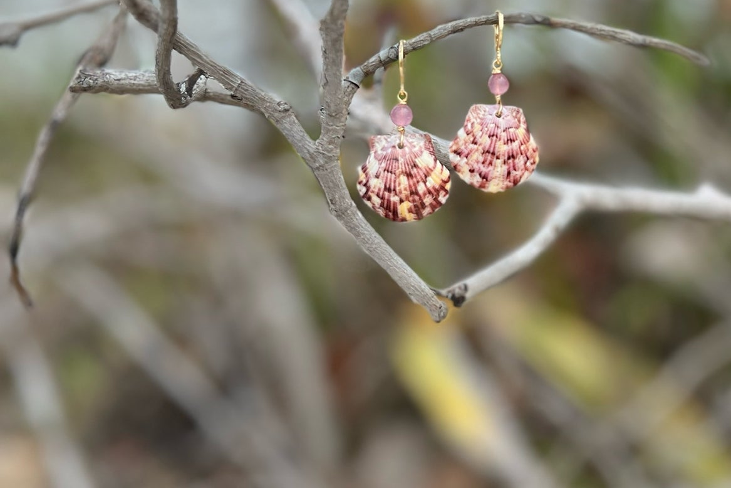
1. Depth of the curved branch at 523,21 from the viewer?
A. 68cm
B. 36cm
B
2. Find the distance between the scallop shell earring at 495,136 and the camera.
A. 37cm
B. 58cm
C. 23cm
A
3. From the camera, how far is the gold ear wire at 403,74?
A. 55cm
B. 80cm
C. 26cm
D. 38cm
D
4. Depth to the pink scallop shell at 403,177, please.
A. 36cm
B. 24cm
A
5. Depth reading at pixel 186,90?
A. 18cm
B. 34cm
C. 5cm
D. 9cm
B
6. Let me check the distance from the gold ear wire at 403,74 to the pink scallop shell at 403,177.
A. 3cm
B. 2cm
A
